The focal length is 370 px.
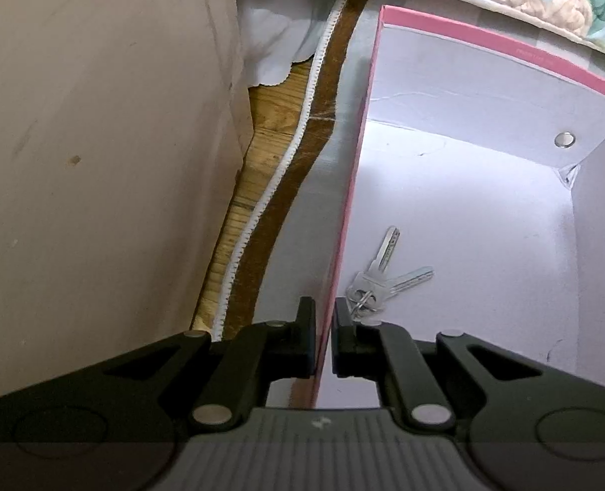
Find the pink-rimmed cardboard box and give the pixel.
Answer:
(505, 36)

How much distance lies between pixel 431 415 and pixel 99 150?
0.367ft

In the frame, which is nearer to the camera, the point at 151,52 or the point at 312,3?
the point at 151,52

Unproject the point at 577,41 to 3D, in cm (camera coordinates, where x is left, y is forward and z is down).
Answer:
(-24.1, 22.6, -17.4)

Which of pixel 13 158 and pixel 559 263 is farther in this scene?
pixel 559 263

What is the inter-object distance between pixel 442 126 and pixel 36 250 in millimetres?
269

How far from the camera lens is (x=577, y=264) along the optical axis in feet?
0.789

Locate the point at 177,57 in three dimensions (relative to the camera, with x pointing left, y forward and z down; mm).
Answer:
(51, 130, -74)

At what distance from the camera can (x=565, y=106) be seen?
20.4 cm

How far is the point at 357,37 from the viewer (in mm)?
269

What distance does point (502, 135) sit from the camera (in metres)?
0.252

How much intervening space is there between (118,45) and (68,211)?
0.052 meters

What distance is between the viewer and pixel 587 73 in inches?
6.75

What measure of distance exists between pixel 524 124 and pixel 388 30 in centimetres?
12.8

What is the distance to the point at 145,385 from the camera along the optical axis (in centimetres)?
6.9

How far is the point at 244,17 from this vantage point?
0.228 m

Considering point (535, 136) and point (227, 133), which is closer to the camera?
point (227, 133)

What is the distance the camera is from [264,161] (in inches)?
10.64
